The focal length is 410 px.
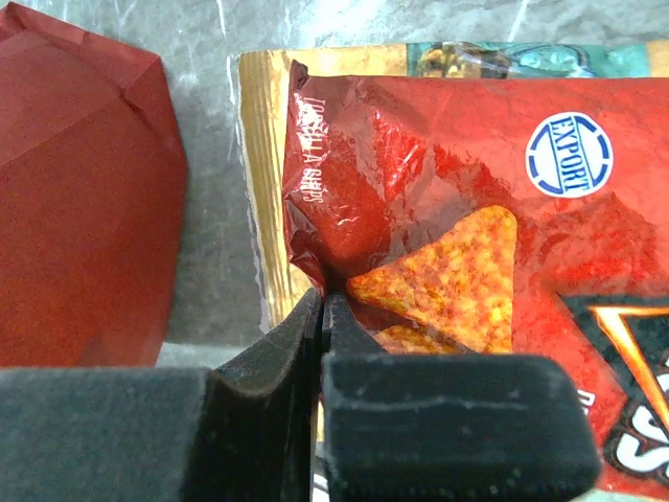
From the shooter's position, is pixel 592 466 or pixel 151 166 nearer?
pixel 592 466

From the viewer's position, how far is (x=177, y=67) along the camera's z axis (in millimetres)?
301

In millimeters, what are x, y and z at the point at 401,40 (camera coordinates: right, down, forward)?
(31, -108, 212)

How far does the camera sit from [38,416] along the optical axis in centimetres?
3.1

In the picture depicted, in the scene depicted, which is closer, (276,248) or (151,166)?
(276,248)

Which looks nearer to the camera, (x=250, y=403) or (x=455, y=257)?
(x=250, y=403)

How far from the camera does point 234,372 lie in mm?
75

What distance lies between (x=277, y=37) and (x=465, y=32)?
0.379ft

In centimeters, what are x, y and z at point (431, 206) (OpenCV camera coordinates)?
(2.9, -1.4, 13.5)

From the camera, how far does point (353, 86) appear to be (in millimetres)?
129

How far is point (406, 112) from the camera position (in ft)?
0.414

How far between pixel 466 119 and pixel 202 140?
0.238 meters

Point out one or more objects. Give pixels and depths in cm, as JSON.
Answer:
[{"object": "yellow-brown packet", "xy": [262, 157], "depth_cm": 17.3}]

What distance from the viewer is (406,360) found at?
0.114 feet

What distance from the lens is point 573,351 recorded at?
15.2 cm

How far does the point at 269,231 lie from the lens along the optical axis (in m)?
0.186

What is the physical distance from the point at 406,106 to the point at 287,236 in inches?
2.26

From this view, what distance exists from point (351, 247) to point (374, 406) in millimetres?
110
